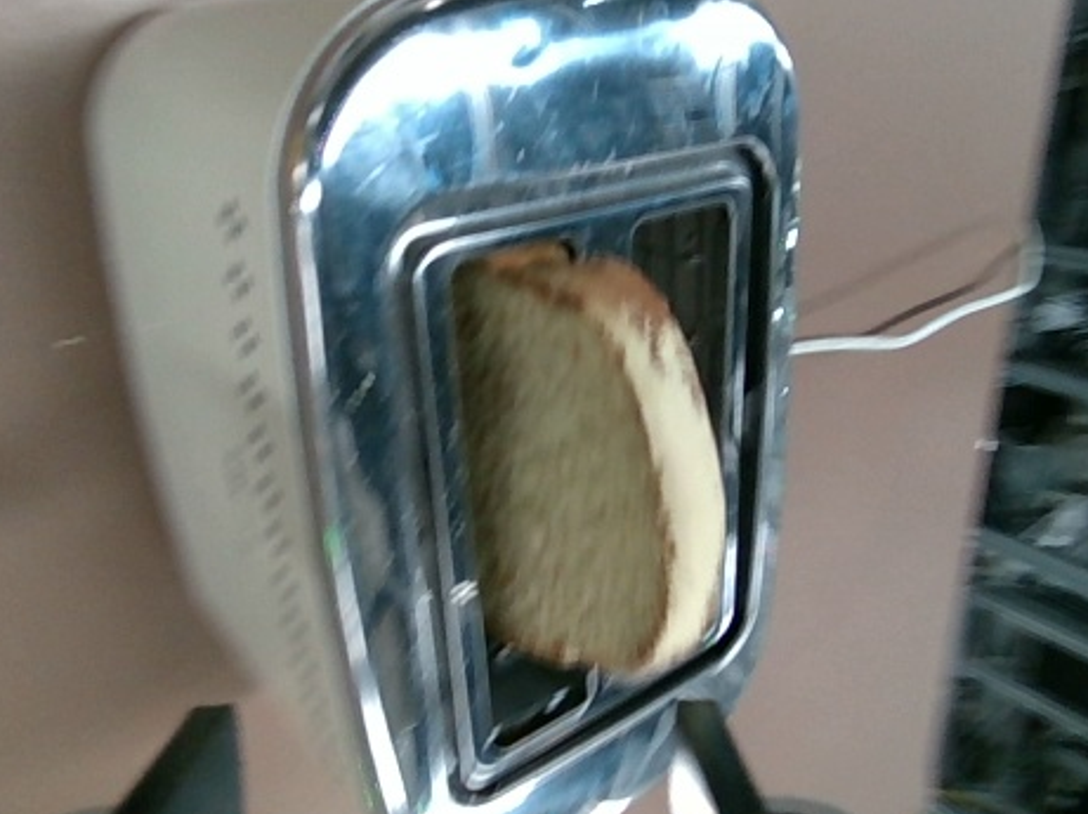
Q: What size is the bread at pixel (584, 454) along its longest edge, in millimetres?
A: Estimated 102 mm.
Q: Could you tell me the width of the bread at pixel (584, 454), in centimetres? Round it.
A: I'd put it at 6 cm.
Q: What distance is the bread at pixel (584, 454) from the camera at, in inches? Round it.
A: Roughly 8 in.
